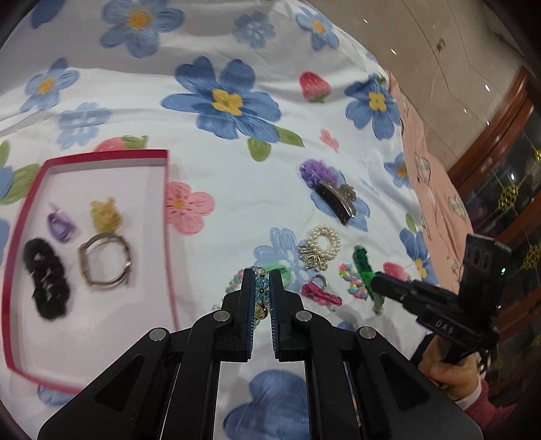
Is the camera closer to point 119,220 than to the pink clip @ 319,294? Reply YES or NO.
YES
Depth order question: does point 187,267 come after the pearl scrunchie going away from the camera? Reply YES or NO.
NO
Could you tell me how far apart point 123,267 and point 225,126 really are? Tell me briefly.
Best guess: 30.6 centimeters.
